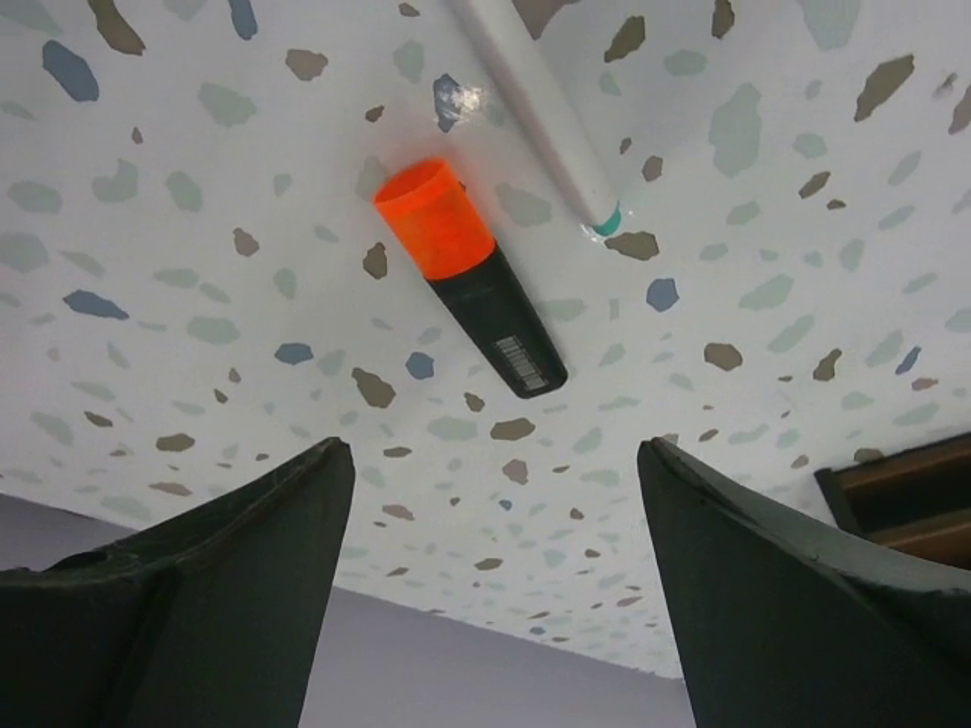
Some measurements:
Could you tell me whether the orange highlighter @ (422, 203) would fit into a gap 1 centimeter wide?
(A) Yes (B) No
(B) No
How far is the orange highlighter @ (422, 203) from where the picture was taken?
(A) 18 centimeters (B) 26 centimeters (C) 37 centimeters (D) 54 centimeters
(A) 18 centimeters
